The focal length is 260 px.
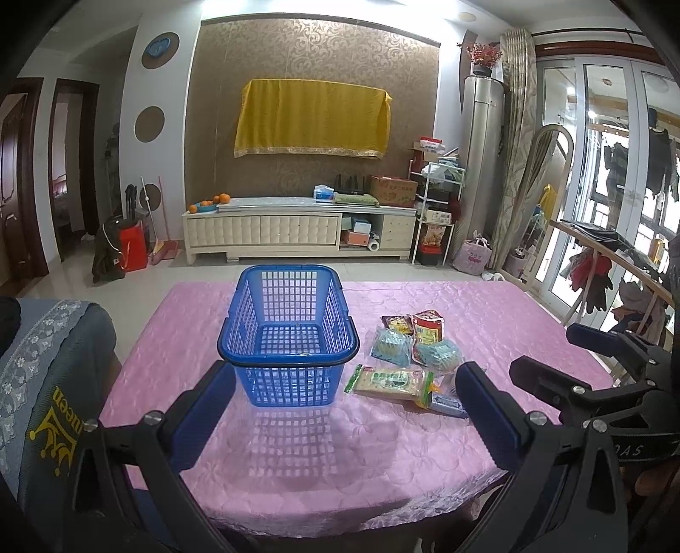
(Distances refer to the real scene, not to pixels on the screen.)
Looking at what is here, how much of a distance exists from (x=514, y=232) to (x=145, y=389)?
8.050 feet

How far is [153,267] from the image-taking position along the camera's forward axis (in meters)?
1.510

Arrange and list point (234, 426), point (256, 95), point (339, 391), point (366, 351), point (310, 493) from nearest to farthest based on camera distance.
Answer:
1. point (310, 493)
2. point (234, 426)
3. point (339, 391)
4. point (366, 351)
5. point (256, 95)

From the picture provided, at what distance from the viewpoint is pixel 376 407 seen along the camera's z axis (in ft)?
1.175

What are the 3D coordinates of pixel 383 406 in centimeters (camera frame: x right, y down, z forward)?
(5.9, 18.1, 36.0)

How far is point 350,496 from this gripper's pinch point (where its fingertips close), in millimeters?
231

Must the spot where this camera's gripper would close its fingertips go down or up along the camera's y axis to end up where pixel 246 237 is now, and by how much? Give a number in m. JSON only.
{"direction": "up", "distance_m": 0.356}

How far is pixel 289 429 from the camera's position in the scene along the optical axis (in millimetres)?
309

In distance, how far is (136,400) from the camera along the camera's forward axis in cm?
28.2

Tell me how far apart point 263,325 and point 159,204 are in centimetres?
181.6

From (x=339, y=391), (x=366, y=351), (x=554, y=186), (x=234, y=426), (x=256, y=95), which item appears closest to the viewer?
(x=234, y=426)

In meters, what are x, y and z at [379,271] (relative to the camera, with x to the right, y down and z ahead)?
(0.241, -0.100, 1.782)

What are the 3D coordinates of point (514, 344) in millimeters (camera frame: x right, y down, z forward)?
(398, 138, 506)

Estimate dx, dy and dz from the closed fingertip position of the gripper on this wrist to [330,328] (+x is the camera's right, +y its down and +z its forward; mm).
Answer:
(-23, 35, 296)

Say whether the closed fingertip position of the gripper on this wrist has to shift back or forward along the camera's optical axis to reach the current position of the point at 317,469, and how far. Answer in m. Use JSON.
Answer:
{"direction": "forward", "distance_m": 0.130}

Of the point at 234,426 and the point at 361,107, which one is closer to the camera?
the point at 234,426

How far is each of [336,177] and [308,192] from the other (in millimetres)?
243

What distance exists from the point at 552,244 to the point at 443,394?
189.8cm

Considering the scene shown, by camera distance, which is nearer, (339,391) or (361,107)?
(339,391)

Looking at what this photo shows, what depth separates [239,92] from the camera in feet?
4.515

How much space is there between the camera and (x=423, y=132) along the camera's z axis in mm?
1792

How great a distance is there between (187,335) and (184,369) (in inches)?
3.75

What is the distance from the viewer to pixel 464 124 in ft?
5.302

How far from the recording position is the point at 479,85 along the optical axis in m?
1.343

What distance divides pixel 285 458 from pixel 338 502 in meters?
0.088

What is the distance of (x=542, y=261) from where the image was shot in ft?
5.171

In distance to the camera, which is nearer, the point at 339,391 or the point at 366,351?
the point at 339,391
